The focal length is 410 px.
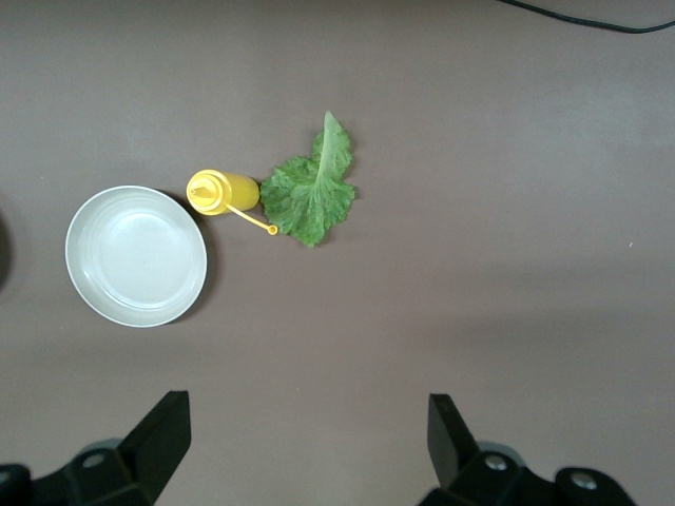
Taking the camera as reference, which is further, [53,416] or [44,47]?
[53,416]

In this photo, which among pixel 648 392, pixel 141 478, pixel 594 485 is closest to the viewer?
pixel 594 485

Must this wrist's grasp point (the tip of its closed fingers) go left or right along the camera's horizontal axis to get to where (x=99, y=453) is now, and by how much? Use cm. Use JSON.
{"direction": "left", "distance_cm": 5.5}

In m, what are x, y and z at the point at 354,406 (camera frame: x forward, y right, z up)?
(0.610, 0.022, -0.227)

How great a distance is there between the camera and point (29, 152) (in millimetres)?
565

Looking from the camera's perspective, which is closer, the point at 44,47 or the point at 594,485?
the point at 594,485

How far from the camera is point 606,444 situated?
60.6 cm

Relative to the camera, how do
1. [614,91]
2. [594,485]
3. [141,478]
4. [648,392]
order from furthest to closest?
[648,392] → [614,91] → [141,478] → [594,485]

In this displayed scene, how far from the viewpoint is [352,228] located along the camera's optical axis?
1.867 feet

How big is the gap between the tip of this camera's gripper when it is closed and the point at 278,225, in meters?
0.42

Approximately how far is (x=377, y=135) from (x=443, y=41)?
146 mm

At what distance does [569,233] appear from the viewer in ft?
1.83

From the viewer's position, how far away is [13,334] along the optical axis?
1.993ft

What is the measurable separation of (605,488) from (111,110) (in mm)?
644

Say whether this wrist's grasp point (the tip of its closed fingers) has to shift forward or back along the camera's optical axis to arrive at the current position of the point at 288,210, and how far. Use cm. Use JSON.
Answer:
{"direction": "forward", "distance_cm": 39.3}

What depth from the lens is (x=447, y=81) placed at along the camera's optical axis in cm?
53.4

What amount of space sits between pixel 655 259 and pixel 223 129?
0.62 metres

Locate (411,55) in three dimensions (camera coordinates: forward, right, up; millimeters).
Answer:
(531, 94, 261)

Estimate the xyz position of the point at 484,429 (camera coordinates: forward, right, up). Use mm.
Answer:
(608, 217, -262)

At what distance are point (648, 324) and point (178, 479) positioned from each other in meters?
0.74

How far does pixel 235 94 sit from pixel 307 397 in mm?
444

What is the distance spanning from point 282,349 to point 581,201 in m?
0.47

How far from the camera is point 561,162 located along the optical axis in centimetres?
54.5

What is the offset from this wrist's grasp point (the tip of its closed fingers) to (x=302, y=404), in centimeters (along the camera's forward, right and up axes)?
(44.8, -4.6, -16.5)

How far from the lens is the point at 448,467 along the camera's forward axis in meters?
0.12

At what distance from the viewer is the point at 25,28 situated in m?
0.54

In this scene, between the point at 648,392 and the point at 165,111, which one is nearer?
the point at 165,111
